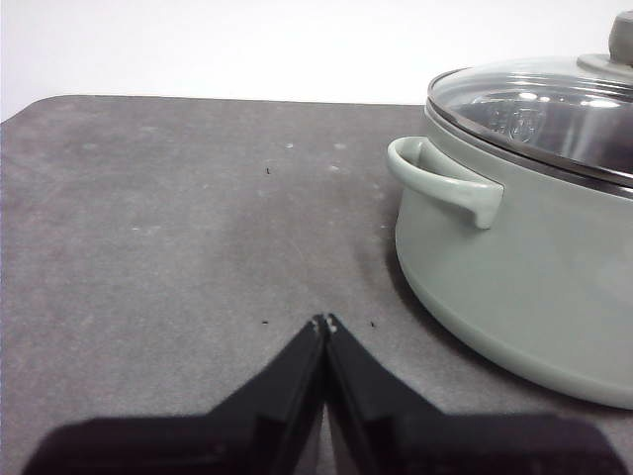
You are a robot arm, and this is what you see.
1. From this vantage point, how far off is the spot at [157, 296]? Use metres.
0.318 m
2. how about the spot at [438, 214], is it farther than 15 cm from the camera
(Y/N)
Y
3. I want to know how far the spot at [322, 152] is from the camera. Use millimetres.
566 mm
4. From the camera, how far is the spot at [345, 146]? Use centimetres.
58.7 cm
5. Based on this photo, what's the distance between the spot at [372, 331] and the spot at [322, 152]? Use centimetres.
31.8 cm
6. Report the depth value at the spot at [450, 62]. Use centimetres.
74.8 cm
